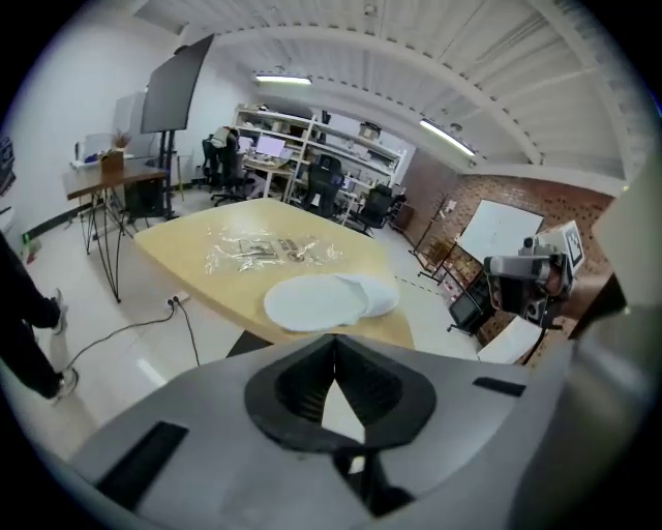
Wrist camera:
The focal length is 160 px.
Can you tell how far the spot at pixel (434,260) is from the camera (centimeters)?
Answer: Depth: 308.8 centimeters.
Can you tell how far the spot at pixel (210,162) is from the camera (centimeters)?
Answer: Depth: 214.6 centimeters.
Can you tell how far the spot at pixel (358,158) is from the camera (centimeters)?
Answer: Depth: 274.5 centimeters.
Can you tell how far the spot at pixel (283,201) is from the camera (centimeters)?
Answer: Depth: 325.7 centimeters.
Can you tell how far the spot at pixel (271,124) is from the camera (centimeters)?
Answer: Depth: 316.7 centimeters.
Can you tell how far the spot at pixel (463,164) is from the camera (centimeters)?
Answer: Depth: 277.1 centimeters.
